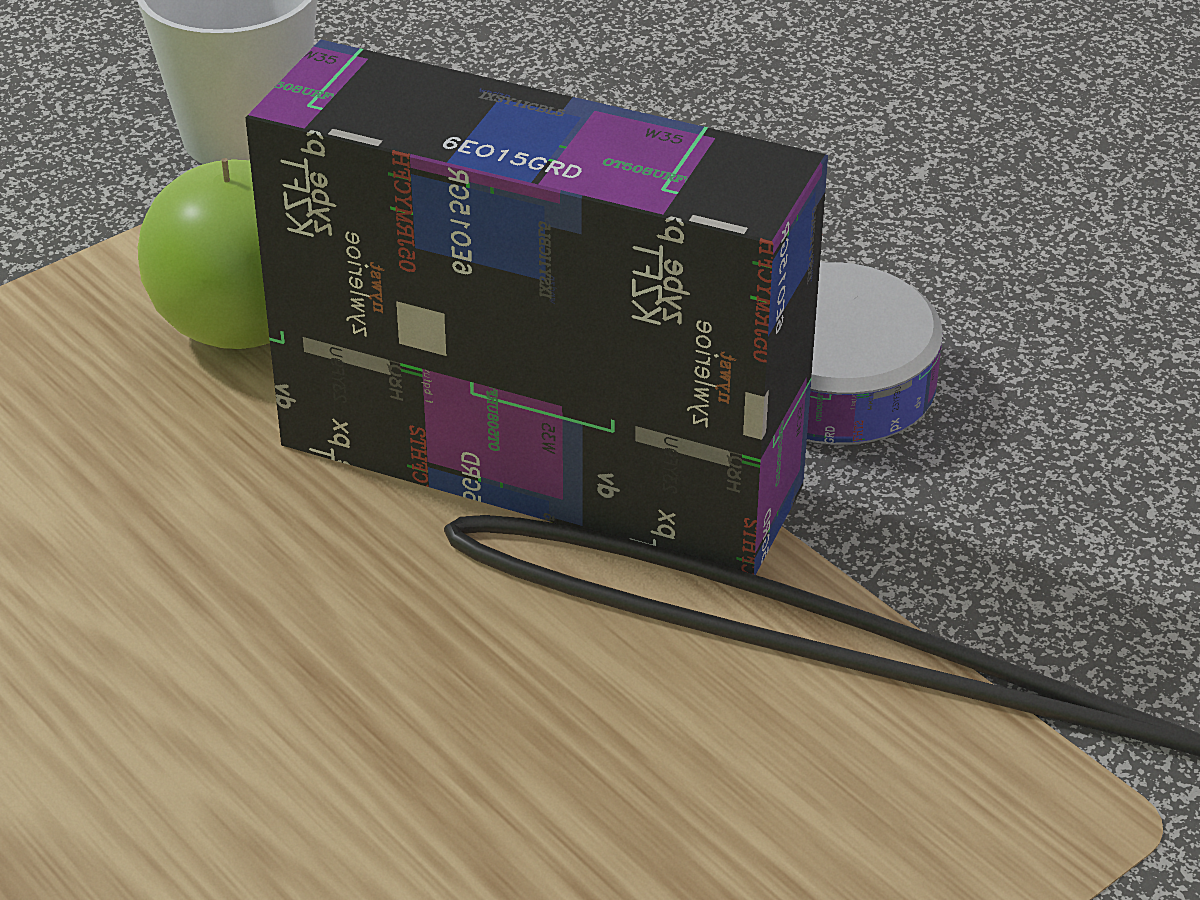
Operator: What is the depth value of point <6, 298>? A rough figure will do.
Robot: 1053 millimetres.
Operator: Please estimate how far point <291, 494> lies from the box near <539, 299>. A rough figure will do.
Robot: 147 millimetres.
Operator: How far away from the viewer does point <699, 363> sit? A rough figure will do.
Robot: 864 millimetres.
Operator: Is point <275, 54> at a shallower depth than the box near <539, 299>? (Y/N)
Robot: N.
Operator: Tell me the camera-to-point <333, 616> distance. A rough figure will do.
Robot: 905 millimetres.
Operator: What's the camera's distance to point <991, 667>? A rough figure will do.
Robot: 878 millimetres.
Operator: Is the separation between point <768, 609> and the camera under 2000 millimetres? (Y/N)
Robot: Y.
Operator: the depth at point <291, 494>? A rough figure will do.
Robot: 957 millimetres.
